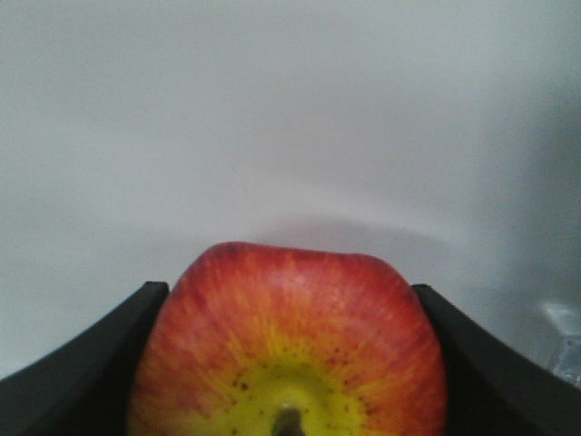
### How far must the fingertips go to be at the apple @ (290, 363), in inches?
1.3 in in a straight line.

